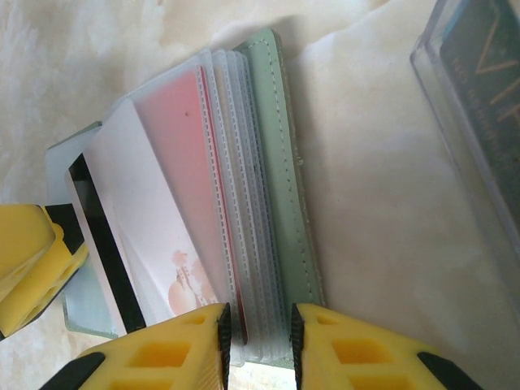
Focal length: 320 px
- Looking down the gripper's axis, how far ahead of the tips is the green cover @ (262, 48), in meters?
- approx. 0.036m
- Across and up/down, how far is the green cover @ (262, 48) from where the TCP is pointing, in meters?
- right by 0.000m, up by 0.071m
